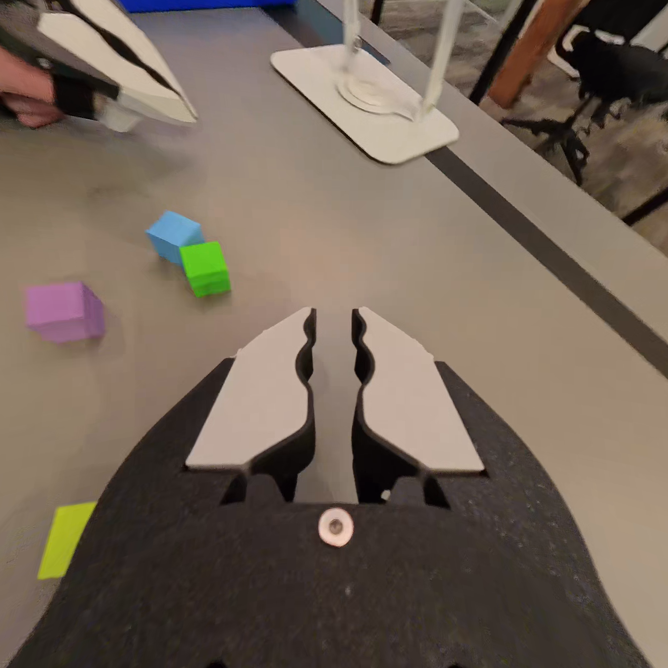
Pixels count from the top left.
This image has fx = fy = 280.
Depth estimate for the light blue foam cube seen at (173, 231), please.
19.4 cm
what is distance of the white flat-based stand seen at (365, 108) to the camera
34.5 cm
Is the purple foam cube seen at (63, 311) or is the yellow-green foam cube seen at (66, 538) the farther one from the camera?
the purple foam cube
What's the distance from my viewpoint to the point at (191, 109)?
23.6 cm
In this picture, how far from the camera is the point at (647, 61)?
136.4 cm
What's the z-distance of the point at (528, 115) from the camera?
214.3 cm
